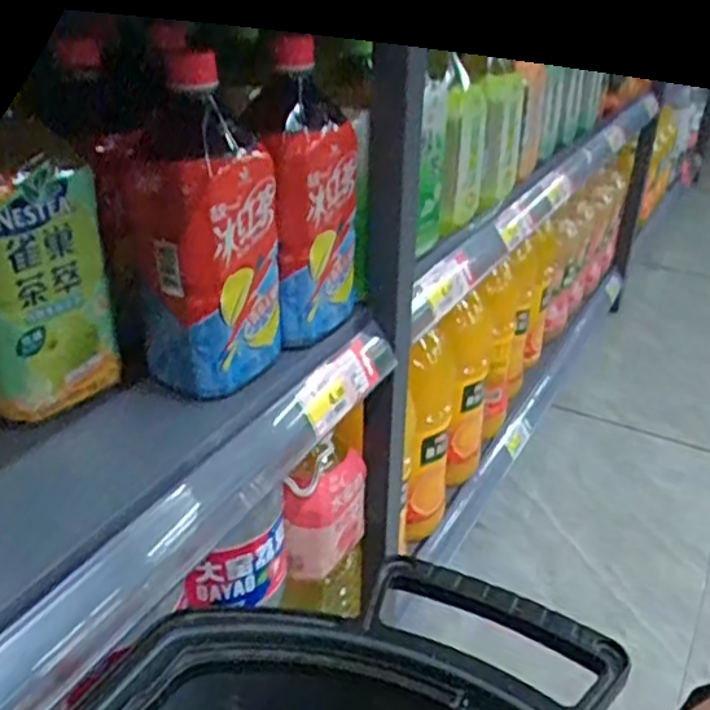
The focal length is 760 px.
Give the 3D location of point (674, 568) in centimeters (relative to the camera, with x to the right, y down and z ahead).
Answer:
(45.2, 30.1, 107.2)

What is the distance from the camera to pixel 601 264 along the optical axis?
155.2 centimetres

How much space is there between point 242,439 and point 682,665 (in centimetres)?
70.2

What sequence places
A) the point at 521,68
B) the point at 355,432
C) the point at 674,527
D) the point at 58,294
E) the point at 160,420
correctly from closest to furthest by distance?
the point at 58,294 < the point at 160,420 < the point at 355,432 < the point at 521,68 < the point at 674,527

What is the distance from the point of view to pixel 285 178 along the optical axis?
1.692 feet

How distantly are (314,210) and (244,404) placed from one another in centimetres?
14.5

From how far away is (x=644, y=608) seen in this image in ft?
3.332

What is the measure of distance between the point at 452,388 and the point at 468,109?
34.1 cm

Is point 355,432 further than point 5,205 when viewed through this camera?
Yes

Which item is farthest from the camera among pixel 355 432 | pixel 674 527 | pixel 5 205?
pixel 674 527

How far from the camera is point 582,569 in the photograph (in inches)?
42.44

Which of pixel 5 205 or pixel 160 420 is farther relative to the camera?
pixel 160 420

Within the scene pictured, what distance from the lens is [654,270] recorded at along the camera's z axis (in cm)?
188.3

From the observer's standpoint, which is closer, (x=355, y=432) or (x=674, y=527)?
(x=355, y=432)

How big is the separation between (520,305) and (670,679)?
0.528 meters

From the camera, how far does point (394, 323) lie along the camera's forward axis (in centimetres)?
64.4

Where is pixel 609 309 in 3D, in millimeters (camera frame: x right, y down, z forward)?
(576, -104, 1713)

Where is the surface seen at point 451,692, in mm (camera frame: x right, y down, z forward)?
(57, 201, 451)

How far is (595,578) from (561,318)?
1.751 feet

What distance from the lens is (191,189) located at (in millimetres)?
451

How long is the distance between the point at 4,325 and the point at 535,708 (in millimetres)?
386

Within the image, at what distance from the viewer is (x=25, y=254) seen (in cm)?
43.8

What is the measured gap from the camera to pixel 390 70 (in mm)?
528
